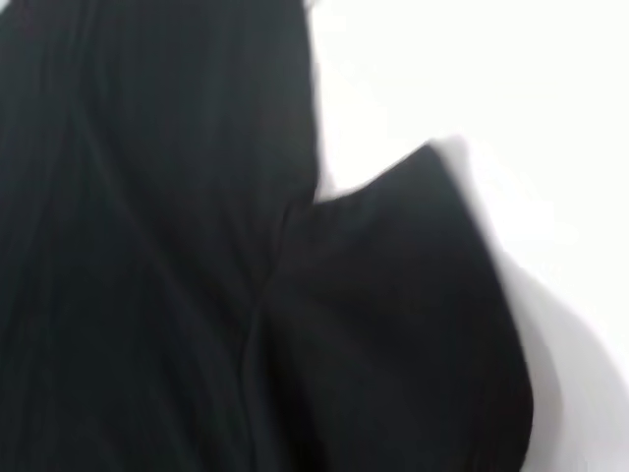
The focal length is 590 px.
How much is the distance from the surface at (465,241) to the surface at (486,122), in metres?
It comes to 0.054 metres.
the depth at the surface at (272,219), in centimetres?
The depth is 32.1 centimetres.
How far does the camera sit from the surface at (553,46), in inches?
Looks like 9.9 inches.
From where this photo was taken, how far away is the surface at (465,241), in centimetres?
That's 24.9 centimetres.
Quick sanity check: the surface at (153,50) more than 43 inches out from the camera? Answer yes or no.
No
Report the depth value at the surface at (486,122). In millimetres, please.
260 millimetres, roughly.
